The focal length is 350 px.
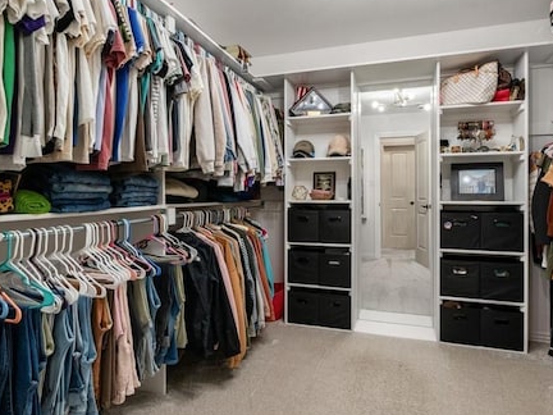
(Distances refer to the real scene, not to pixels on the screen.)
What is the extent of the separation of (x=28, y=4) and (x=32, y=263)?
88 centimetres

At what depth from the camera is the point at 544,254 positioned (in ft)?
8.04

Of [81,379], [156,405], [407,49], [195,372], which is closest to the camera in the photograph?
[81,379]

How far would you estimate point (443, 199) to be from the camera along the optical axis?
2.92 m

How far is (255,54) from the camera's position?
132 inches

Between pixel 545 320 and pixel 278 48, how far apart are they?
10.4 feet

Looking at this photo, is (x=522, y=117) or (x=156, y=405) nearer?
(x=156, y=405)

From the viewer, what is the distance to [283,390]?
6.72 ft

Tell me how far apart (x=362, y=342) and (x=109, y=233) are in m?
2.01

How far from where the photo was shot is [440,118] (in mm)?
2970

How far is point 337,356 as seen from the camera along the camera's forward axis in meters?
2.48

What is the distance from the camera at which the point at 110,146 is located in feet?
4.42

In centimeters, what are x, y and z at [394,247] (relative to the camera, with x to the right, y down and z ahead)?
(120, 40, 360)

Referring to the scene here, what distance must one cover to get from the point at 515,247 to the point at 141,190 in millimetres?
2552

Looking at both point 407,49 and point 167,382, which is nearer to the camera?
point 167,382

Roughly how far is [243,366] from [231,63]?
2.13 m

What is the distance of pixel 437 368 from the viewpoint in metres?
2.33

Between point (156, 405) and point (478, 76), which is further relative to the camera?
point (478, 76)

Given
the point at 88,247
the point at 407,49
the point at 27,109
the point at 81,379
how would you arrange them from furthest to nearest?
1. the point at 407,49
2. the point at 88,247
3. the point at 81,379
4. the point at 27,109

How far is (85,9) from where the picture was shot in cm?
117

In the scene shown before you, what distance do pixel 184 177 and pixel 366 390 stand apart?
1.74m

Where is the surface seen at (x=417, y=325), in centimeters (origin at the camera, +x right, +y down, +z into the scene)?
(119, 99, 303)

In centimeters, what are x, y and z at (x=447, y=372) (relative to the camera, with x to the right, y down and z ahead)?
(108, 103, 228)
